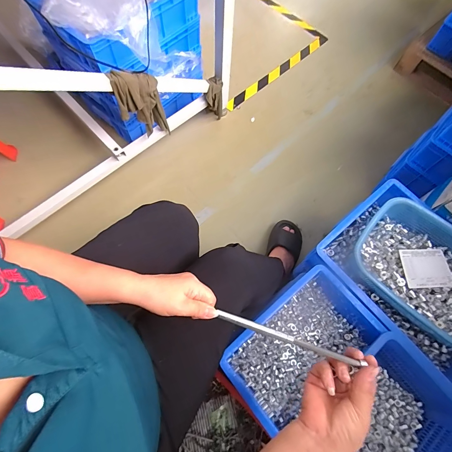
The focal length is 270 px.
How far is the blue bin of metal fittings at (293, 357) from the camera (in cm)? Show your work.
Edges: (244, 400), (355, 297)
Actual span ≈ 33.4 cm
Span in pixels = √((355 - 244)² + (400 - 297)²) = 151 px
Depth = focal length · actual span / span in pixels = 270 · 33.4 / 151 = 59.7 cm
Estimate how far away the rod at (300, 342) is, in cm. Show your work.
Edges: (215, 313), (365, 366)
Actual span ≈ 21.9 cm
Span in pixels = √((365 - 215)² + (366 - 313)²) = 159 px
Depth = focal length · actual span / span in pixels = 270 · 21.9 / 159 = 37.2 cm
